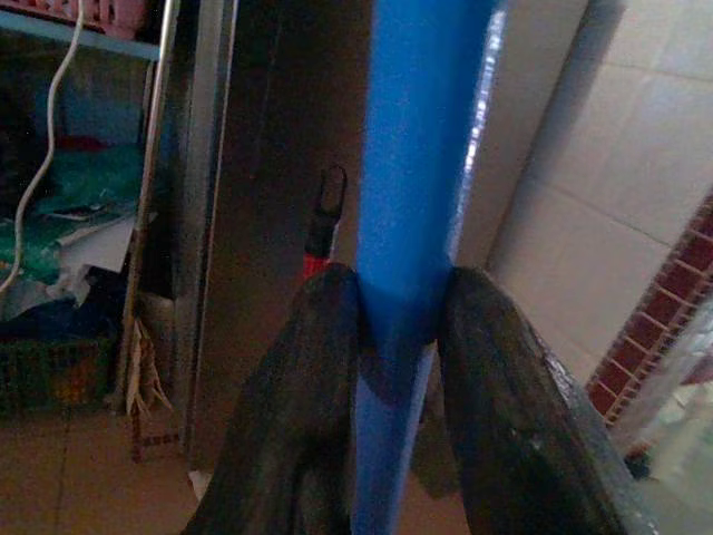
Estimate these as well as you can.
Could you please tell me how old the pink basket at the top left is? Sorry, the photo can't show that.
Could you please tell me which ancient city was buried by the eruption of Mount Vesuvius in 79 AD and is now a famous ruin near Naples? The city was Pompeii.
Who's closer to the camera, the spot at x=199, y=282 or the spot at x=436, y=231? spot at x=436, y=231
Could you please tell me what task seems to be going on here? Gripping a blue pole.
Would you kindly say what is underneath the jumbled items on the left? A green basket with an open grid pattern is under the jumbled items.
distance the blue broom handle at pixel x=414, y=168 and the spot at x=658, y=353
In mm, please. 802
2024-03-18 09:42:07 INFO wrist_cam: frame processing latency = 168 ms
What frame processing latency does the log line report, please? 168 ms
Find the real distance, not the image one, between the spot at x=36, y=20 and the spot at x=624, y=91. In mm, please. 934
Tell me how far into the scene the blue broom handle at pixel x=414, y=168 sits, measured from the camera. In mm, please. 74
